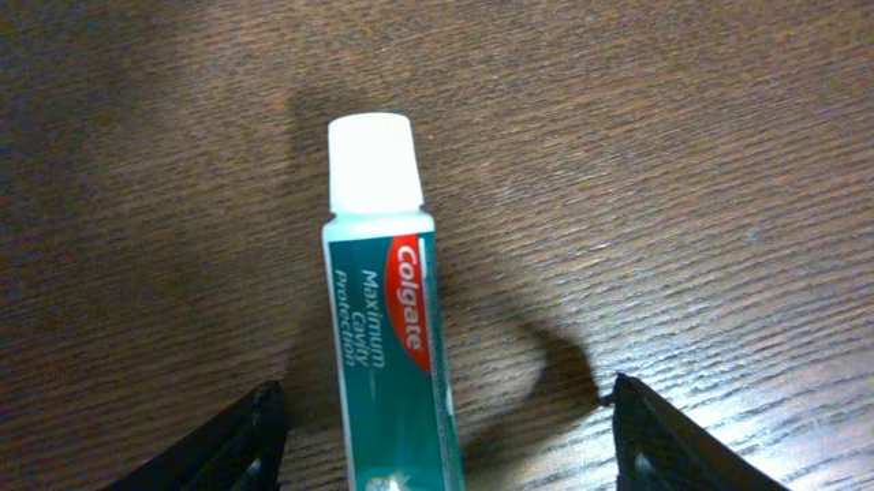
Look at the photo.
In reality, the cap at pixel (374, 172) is 16 mm wide.
